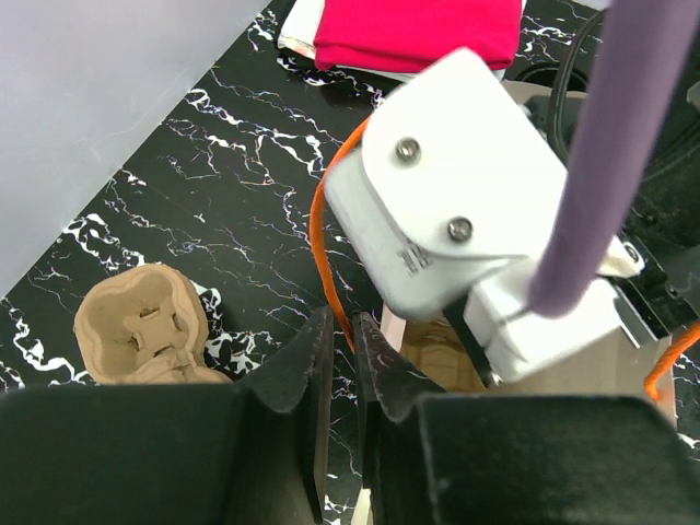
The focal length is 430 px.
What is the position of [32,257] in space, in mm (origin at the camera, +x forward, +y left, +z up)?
(482, 365, 10)

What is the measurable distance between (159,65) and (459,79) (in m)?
0.511

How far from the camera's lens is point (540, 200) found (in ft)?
0.270

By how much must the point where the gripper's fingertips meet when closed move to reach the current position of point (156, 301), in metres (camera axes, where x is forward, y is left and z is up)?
(0.272, 0.191, -0.015)

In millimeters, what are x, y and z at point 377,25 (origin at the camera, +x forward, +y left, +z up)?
(492, -31, 280)

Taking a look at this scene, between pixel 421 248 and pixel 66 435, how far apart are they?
0.070 metres

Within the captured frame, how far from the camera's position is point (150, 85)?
0.498 meters

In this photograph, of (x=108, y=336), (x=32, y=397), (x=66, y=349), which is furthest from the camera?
(x=66, y=349)

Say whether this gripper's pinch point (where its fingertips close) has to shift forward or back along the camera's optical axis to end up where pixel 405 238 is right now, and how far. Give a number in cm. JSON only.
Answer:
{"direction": "back", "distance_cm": 5.8}

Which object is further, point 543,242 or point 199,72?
point 199,72

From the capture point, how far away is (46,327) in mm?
462

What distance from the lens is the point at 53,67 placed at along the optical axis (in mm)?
397

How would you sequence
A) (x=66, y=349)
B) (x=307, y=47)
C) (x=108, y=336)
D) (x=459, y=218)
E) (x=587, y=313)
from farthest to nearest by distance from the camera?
(x=307, y=47) → (x=66, y=349) → (x=108, y=336) → (x=459, y=218) → (x=587, y=313)

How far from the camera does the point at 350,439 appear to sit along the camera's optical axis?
15.92 inches

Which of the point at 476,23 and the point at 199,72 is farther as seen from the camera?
the point at 199,72

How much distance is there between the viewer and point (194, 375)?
0.367m

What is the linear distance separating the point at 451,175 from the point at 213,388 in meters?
0.065

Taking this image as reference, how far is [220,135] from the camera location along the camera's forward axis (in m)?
0.526

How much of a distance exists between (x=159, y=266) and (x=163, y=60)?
263mm

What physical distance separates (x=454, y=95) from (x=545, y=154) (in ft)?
0.074

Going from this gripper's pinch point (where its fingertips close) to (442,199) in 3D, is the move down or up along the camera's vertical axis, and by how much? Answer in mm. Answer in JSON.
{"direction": "up", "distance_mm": 33}

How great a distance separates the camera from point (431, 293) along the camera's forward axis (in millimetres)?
87

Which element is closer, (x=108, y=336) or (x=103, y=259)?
(x=108, y=336)

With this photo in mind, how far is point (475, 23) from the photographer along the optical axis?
0.475 meters

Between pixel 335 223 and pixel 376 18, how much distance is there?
24.8 centimetres

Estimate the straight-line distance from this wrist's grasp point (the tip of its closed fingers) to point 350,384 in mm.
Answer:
288

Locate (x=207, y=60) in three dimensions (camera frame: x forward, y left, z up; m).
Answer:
(0.552, 0.188, 0.269)
